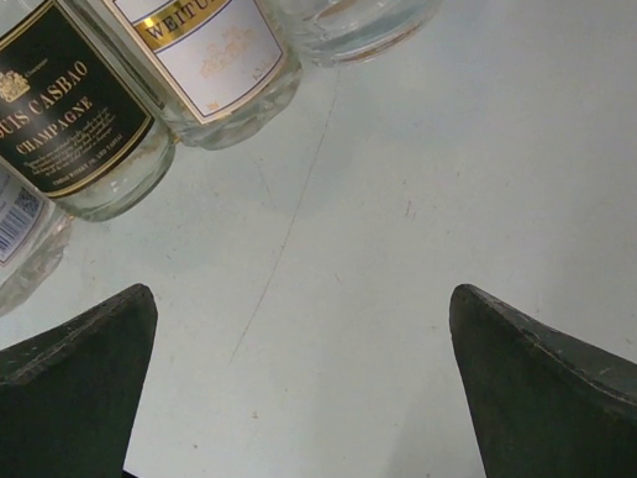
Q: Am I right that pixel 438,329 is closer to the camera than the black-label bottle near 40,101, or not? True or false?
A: False.
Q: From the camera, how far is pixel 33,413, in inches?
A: About 3.3 in.
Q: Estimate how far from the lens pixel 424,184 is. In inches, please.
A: About 13.4 in.
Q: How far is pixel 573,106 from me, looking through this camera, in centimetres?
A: About 33.4 cm.
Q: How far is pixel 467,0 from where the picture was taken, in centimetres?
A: About 34.3 cm.
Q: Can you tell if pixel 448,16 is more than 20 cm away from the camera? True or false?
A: True.
